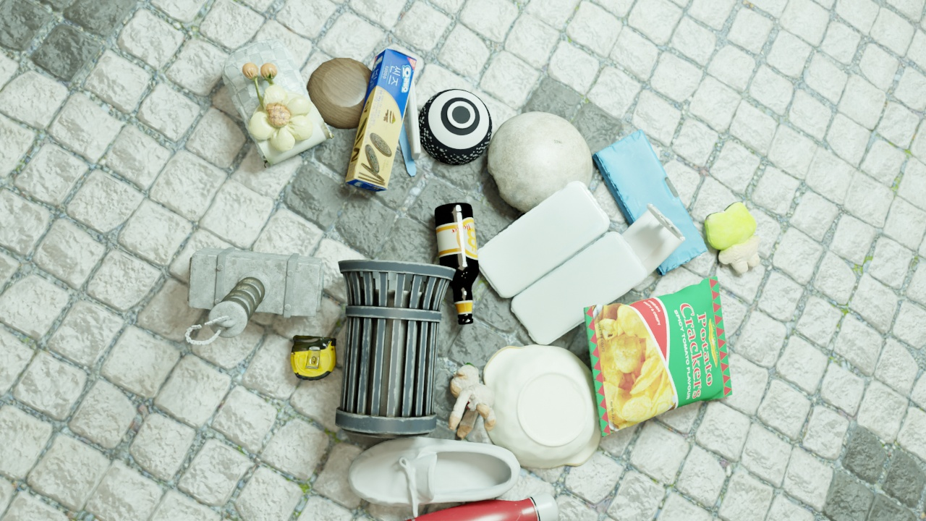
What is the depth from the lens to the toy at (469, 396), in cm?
97.4
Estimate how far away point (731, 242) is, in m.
1.085
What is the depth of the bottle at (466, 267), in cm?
100.7
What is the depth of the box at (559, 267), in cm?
100.7
